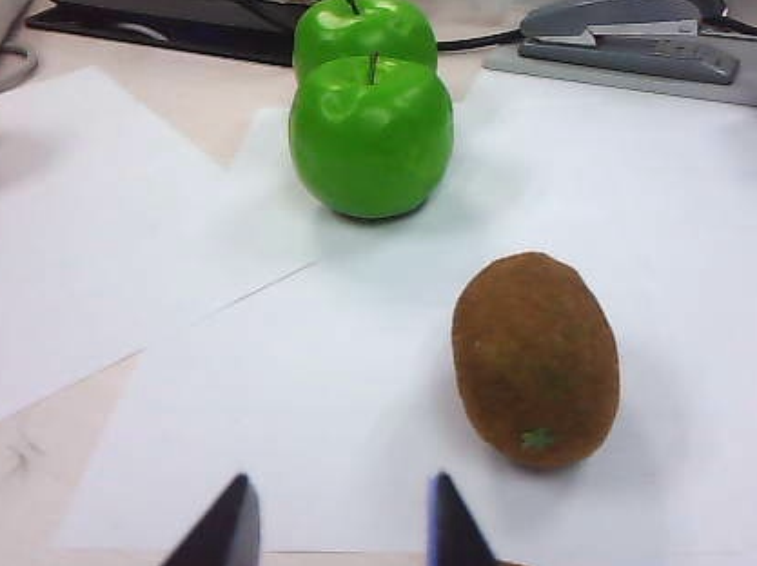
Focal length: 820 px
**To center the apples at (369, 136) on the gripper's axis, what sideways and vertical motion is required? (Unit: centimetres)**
1.8 centimetres left; 9.7 centimetres down

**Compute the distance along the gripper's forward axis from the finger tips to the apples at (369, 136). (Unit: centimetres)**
about 25.3 centimetres

